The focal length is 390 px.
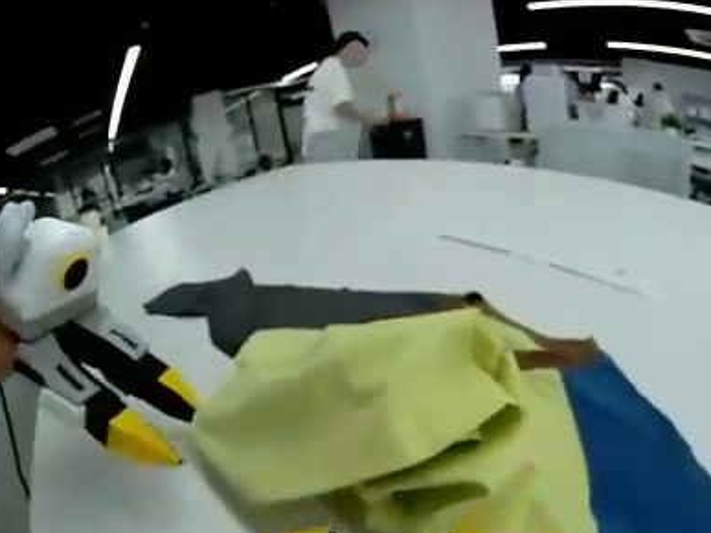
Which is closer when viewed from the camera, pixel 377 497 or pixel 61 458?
pixel 377 497

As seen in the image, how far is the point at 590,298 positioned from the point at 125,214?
5.643m

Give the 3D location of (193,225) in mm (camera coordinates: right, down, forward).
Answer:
(-458, -134, 1047)

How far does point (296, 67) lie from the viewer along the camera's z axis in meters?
5.321

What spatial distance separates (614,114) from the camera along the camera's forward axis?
188.0 centimetres

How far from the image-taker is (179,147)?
5123mm

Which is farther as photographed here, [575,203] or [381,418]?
[575,203]

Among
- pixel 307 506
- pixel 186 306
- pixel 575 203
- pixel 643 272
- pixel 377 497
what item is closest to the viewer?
pixel 377 497

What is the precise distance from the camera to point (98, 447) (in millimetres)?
249

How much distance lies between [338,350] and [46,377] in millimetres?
184

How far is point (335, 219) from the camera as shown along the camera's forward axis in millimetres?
727

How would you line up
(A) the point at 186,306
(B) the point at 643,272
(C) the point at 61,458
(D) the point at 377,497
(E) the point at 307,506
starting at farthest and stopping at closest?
(A) the point at 186,306 > (B) the point at 643,272 > (C) the point at 61,458 > (E) the point at 307,506 > (D) the point at 377,497

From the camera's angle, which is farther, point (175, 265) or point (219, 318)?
point (175, 265)

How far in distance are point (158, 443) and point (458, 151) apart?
3.045m

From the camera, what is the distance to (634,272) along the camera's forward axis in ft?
1.189

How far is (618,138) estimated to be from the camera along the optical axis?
0.810 metres

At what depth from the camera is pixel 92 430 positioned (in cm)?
17.9

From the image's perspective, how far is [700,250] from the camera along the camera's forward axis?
0.398 metres

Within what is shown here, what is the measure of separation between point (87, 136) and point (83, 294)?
6.014m

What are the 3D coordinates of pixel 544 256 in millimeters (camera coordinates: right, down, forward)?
(224, -20, 429)

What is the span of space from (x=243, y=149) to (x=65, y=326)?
5.795 metres

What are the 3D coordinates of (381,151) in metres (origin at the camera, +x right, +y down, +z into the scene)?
(0.189, -0.909, 2.965)

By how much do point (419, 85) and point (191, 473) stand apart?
10.012 feet
